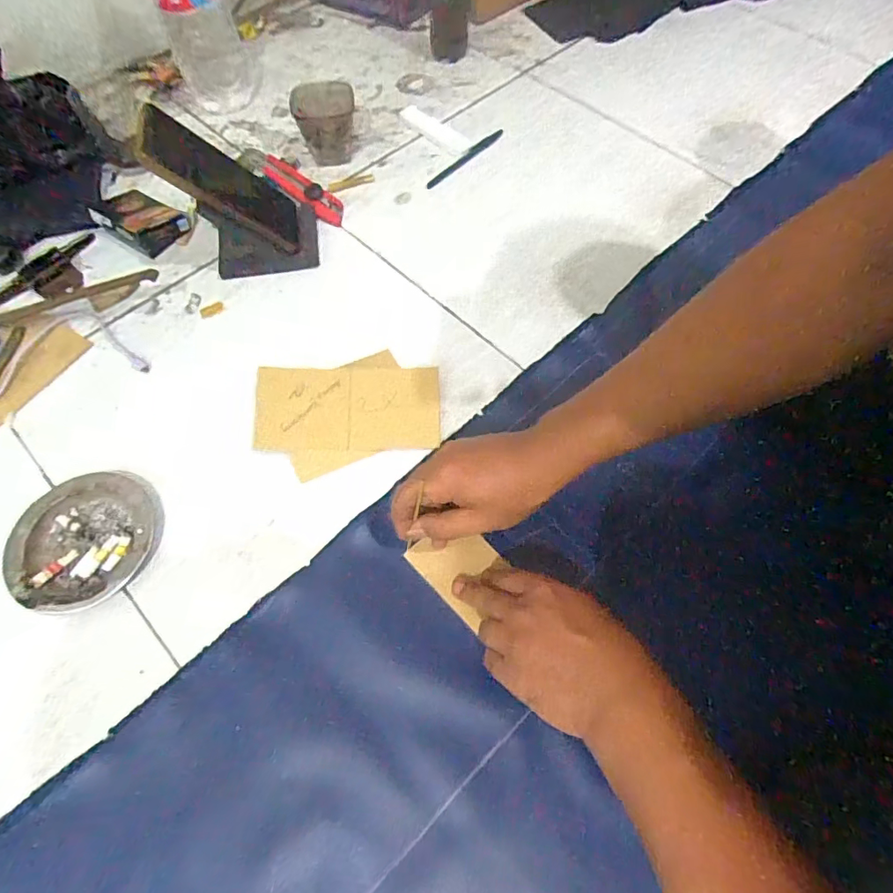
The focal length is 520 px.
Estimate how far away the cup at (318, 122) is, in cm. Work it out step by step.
Edge pixels: (323, 80), (323, 166)
Real size parallel to the image plane ≈ 10.7 cm
Size in the image = 166 - 80 = 86 px
Depth = focal length * real size / size in the image = 520 * 10.7 / 86 = 64.7 cm
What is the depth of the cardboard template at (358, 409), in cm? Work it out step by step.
Edge pixels: (254, 410), (440, 408)
Real size parallel to the image plane ≈ 17.8 cm
Size in the image = sqrt((440 - 254)^2 + (410 - 408)^2) = 186 px
Depth = focal length * real size / size in the image = 520 * 17.8 / 186 = 49.8 cm
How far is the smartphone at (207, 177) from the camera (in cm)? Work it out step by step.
Edge pixels: (137, 128), (298, 237)
Real size parallel to the image plane ≈ 20.0 cm
Size in the image = sqrt((298 - 137)^2 + (237 - 128)^2) = 194 px
Depth = focal length * real size / size in the image = 520 * 20.0 / 194 = 53.6 cm
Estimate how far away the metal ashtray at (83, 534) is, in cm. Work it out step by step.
Edge pixels: (6, 543), (160, 542)
Real size parallel to the image plane ≈ 13.0 cm
Size in the image = sqrt((160 - 6)^2 + (543 - 542)^2) = 154 px
Depth = focal length * real size / size in the image = 520 * 13.0 / 154 = 43.9 cm
